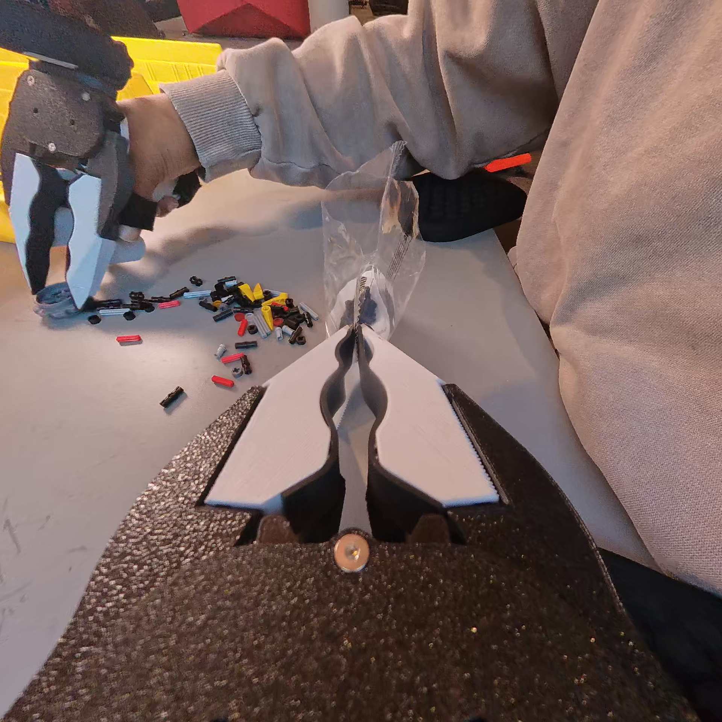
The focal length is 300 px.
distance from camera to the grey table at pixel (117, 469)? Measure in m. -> 0.179 meters
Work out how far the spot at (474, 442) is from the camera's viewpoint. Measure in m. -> 0.078 meters
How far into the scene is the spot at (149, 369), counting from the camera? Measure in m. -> 0.223 meters
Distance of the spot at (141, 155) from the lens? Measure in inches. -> 9.4 inches
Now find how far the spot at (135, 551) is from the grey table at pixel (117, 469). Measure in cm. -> 16.2 centimeters
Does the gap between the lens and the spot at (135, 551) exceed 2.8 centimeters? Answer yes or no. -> yes
